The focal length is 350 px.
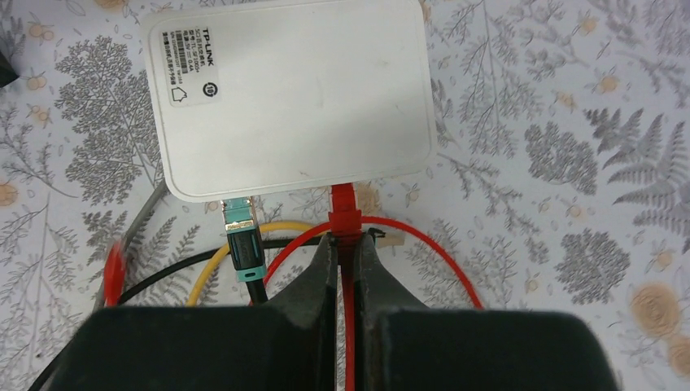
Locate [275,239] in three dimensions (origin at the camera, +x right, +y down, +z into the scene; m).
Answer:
(-0.056, 0.031, 0.270)

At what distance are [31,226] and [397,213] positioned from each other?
28.4cm

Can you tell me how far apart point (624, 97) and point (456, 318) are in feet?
1.23

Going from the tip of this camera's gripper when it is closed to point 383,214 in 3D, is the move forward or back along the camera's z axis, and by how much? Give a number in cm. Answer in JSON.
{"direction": "forward", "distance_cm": 13.2}

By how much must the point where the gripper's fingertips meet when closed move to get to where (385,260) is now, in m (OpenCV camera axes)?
(0.030, 0.029, 0.126)

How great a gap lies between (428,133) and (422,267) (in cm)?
16.4

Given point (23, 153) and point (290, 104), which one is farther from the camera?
point (23, 153)

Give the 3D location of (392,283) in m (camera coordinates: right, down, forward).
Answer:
(0.012, 0.022, 0.093)

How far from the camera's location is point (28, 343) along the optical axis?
0.25m

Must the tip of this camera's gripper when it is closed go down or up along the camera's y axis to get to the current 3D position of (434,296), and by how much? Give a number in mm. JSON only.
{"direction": "down", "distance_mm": 57}

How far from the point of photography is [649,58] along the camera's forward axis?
31.5 centimetres

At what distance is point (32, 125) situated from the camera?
0.28 meters

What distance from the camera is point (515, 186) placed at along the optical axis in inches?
11.40

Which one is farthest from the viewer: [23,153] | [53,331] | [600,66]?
[600,66]

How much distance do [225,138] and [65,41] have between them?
27.7 centimetres

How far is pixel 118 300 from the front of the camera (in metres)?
0.26

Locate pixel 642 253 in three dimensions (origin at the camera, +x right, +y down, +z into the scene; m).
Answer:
(0.241, 0.044, 0.285)

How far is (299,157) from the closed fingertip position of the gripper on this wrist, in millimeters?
42

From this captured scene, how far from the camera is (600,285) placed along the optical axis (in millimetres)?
279

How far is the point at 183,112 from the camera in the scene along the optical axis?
0.13 meters

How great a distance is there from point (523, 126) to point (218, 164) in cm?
26.5

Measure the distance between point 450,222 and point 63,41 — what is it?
1.169ft

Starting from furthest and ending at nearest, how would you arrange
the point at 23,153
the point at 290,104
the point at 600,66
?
the point at 600,66 > the point at 23,153 > the point at 290,104

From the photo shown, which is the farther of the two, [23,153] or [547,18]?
[547,18]

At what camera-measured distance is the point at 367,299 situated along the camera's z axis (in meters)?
0.08

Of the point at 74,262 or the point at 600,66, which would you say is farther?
the point at 600,66

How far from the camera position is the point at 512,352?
0.03 metres
